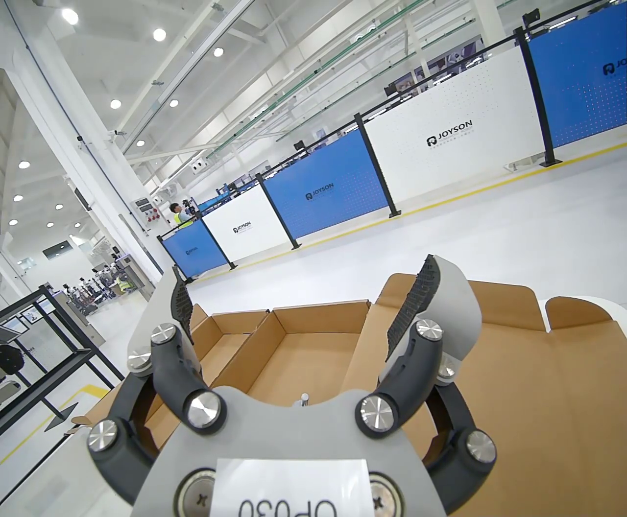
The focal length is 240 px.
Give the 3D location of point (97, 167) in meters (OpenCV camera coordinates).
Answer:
(-2.395, -0.798, 2.438)

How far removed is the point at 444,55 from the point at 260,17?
10.319 feet

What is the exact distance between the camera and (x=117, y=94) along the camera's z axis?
10.938ft

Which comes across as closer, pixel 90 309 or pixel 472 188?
pixel 472 188

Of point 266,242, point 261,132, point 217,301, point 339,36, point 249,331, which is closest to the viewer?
point 249,331

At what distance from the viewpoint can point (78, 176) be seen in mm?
2410

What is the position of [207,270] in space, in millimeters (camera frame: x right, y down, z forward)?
(-1740, 472, 3788)

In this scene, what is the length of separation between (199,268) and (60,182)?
8.788ft

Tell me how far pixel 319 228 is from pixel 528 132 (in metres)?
2.20

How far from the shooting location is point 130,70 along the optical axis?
312.9cm

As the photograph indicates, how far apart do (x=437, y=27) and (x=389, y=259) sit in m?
4.62

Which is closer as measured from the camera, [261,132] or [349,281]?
[349,281]

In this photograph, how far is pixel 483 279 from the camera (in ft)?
4.10

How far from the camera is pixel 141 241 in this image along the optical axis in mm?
2767

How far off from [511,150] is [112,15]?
4.46m

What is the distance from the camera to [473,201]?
6.771 feet

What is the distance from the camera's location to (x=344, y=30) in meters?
3.71

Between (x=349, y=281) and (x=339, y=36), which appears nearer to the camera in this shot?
(x=349, y=281)

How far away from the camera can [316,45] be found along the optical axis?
4.01 m

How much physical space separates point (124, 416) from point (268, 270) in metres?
2.84

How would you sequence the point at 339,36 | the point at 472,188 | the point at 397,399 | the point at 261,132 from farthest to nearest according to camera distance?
the point at 261,132 > the point at 339,36 > the point at 472,188 > the point at 397,399

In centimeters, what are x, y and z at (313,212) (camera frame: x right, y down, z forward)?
(-1.8, -34.6, 277.7)

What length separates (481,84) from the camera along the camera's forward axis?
6.398 feet
